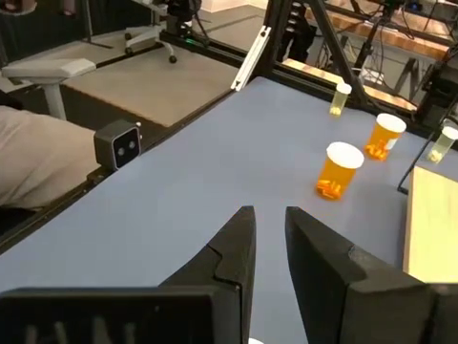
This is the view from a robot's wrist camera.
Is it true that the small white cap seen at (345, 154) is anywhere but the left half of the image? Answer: yes
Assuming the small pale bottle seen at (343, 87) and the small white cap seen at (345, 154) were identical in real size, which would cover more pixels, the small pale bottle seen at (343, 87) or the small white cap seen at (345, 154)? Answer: the small white cap
